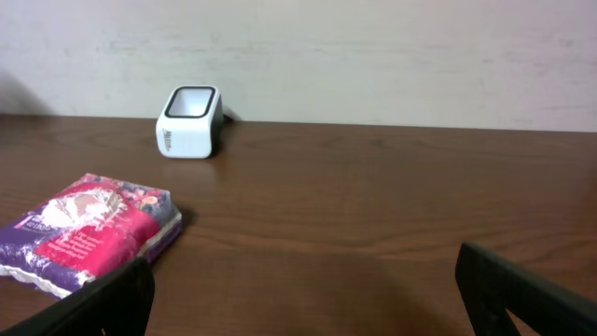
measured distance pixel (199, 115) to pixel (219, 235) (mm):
228
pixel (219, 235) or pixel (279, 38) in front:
pixel (219, 235)
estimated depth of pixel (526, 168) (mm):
463
